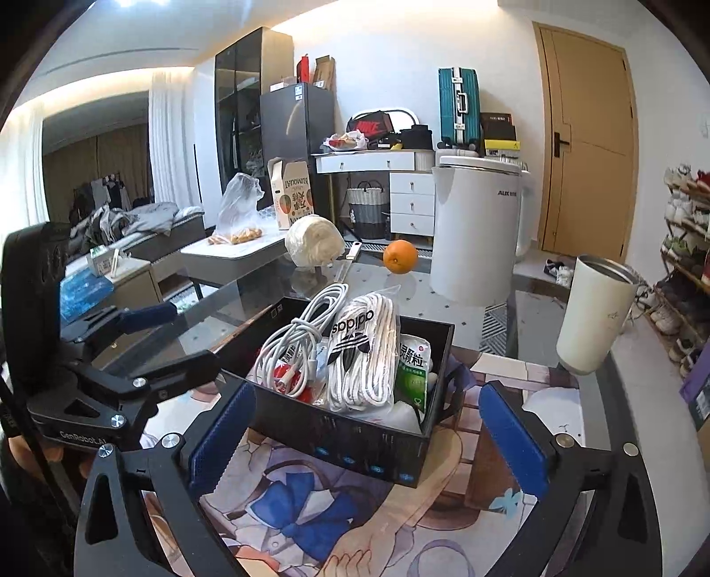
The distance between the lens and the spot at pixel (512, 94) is 56.6 inches.
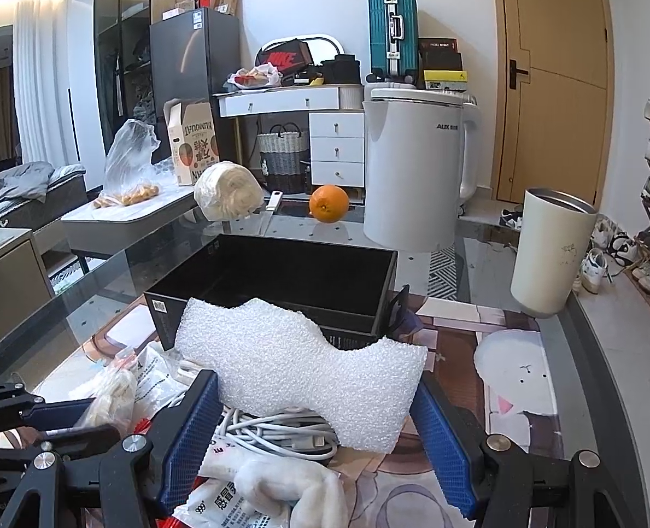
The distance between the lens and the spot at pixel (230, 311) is 4.9 inches.
